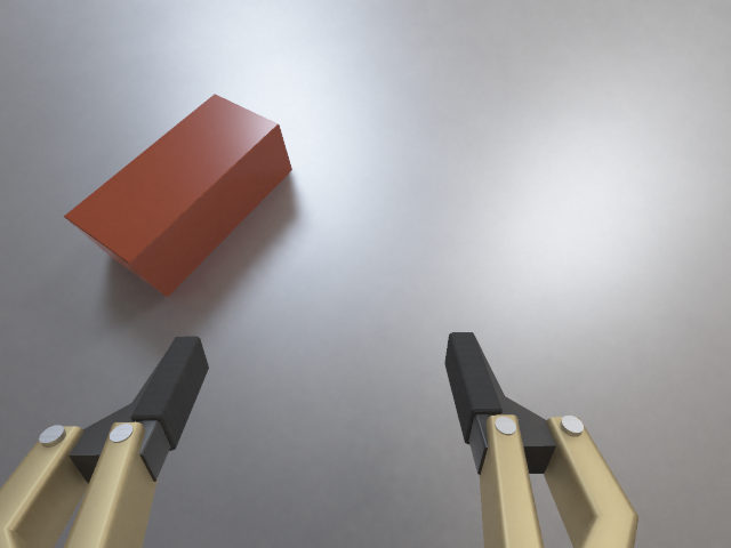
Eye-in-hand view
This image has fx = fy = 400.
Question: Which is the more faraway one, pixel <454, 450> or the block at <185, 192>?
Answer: the block at <185, 192>

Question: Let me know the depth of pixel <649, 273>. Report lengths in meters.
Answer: 0.223 meters

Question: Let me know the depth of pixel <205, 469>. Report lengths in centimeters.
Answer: 18.5 centimeters

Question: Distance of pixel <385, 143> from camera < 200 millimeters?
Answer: no

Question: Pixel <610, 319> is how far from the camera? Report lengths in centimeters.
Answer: 21.1 centimeters

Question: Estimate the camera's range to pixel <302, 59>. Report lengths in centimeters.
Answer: 32.9 centimeters

